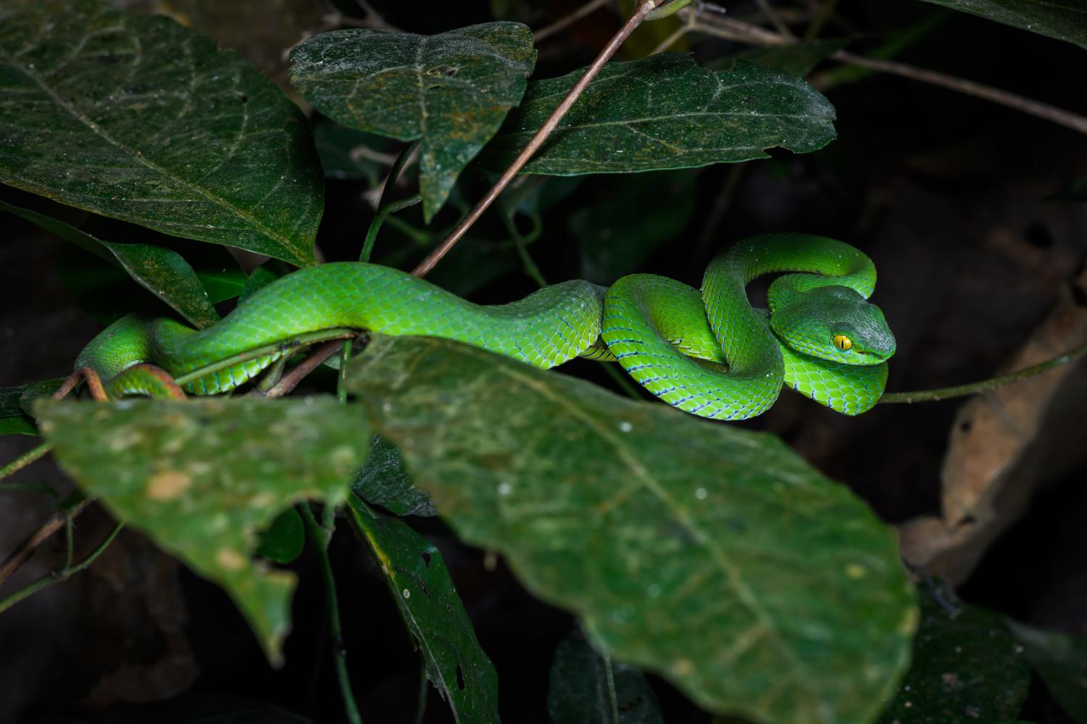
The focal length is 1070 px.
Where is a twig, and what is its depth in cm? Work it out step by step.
Location: (303, 369)
Edge pixels: (263, 396), (353, 333)
Size in pixels = √((353 − 263)² + (396 − 333)²) = 110 px
Actual size ≈ 2.7 cm
Depth = focal length × actual size / size in pixels = 1070 × 2.7 / 110 = 26.3 cm
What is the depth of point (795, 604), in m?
0.170
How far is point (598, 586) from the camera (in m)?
0.172
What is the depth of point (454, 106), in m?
0.231
